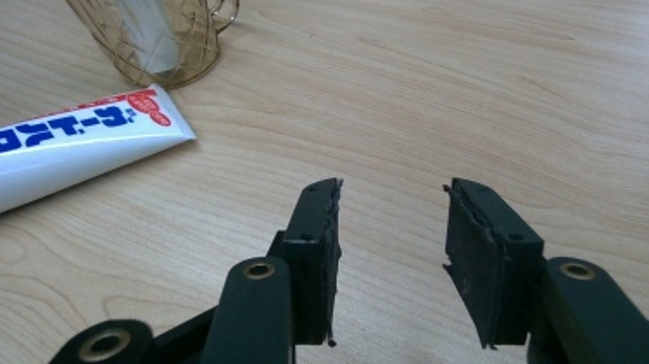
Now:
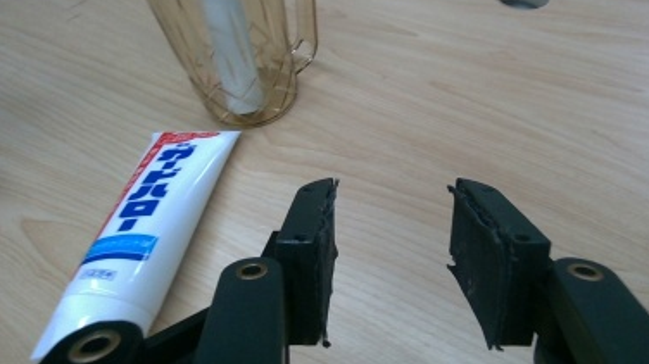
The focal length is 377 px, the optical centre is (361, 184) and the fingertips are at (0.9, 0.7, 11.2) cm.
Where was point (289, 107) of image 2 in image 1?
[210, 68]
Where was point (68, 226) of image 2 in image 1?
out of view
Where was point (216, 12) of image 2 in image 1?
out of view
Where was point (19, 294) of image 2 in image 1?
out of view
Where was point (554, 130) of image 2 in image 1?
[483, 78]
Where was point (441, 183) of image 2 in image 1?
[361, 133]
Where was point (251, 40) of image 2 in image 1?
out of view
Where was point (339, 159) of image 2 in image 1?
[256, 114]
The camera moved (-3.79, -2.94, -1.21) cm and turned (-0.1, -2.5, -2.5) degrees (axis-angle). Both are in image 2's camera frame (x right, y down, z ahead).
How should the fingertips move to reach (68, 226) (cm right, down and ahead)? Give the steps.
In image 1: out of view, so can't triangulate
Depth ≈ 22.5 cm
Right of the camera ≈ -17.7 cm
Down from the camera ≈ 2.6 cm
From the fingertips = (right, down, depth) - fingertips = (-17.7, 2.6, 22.5) - (0.9, 0.7, 11.2) = (-18.6, 1.9, 11.3) cm
Between the fingers? no
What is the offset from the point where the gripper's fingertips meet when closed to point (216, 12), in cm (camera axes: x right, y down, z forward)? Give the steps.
In image 1: out of view, so can't triangulate
Depth ≈ 19.8 cm
Right of the camera = (x - centre x) × depth / focal length = (216 - 361) × 19.8 / 377 = -7.6 cm
Down from the camera = (y - centre y) × depth / focal length = (12 - 184) × 19.8 / 377 = -9.0 cm
From the fingertips = (right, down, depth) - fingertips = (-7.6, -9.0, 19.8) - (0.9, 0.7, 11.2) = (-8.5, -9.7, 8.6) cm
Between the fingers? no
